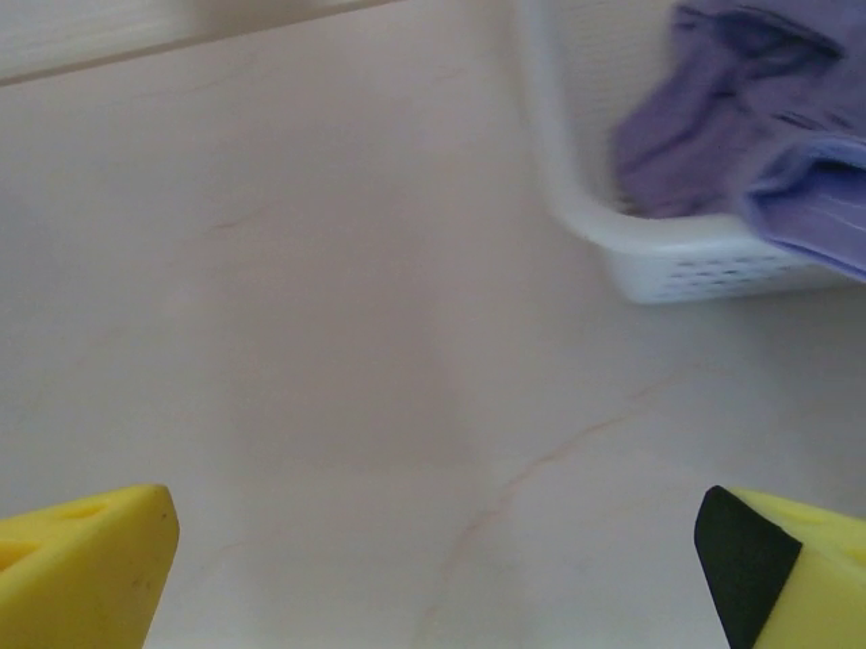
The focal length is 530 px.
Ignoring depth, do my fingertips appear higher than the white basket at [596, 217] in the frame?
Nope.
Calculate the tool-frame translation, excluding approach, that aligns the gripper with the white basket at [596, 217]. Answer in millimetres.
To line the gripper up with the white basket at [596, 217] in its own frame, it should move 53 millimetres to the right and 25 millimetres up.
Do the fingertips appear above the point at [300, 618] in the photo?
Yep.
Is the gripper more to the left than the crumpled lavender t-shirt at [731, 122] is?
Yep
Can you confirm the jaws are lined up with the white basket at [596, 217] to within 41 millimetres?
Nope
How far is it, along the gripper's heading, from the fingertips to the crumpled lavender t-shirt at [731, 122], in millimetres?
Approximately 227 millimetres.
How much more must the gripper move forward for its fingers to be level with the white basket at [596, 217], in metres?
0.106 metres or so.
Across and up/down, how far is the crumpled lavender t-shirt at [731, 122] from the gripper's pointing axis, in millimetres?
The gripper should go 154 millimetres to the right and 43 millimetres up.
